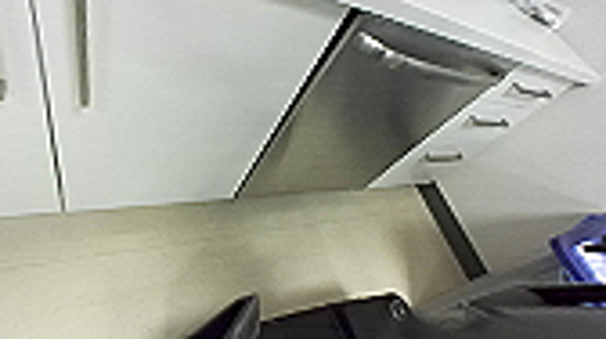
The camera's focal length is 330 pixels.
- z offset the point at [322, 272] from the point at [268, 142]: 32 centimetres
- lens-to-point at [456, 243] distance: 156 centimetres
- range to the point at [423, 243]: 156 centimetres
